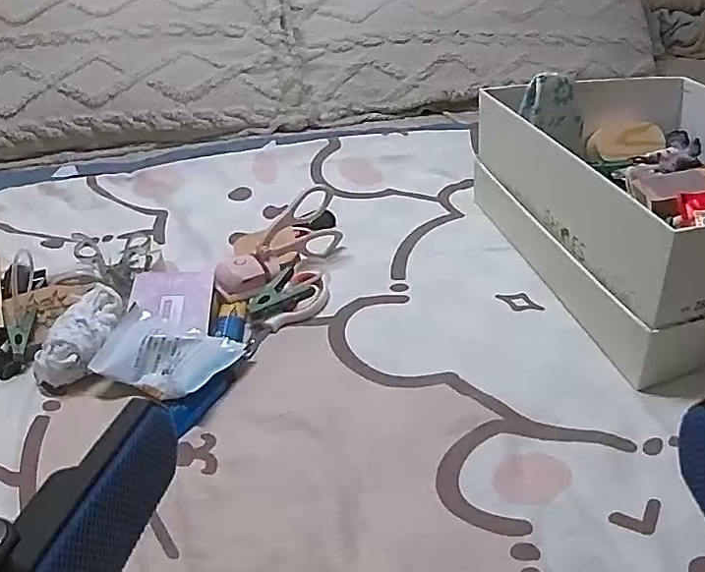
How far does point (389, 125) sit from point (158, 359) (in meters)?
0.536

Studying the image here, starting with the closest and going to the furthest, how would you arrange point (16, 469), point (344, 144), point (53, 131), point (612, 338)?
point (16, 469), point (612, 338), point (344, 144), point (53, 131)

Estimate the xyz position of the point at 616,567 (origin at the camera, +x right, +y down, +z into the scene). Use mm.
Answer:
(120, 137, 245)

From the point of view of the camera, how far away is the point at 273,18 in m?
0.890

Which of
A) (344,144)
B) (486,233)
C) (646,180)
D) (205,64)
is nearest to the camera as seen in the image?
(646,180)

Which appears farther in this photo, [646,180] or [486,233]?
[486,233]

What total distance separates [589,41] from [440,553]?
933mm

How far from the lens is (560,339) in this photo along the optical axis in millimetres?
408

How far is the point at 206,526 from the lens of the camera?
28.9cm

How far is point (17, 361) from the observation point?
0.402 meters

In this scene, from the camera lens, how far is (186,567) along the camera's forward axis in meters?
0.267

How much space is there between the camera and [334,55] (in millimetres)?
886

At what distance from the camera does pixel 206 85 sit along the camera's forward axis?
0.817 meters

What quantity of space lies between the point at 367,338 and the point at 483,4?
0.723m

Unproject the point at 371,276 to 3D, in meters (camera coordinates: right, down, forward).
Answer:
(0.015, -0.007, 0.487)

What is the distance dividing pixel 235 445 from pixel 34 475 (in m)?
0.129

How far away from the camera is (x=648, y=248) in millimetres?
328

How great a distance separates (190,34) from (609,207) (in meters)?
0.689

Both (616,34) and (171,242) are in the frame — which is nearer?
(171,242)

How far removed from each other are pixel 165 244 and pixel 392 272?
21.9cm

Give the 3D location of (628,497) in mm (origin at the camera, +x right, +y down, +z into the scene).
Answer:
(141, 115, 280)

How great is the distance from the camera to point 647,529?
0.259m

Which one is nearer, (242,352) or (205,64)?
(242,352)
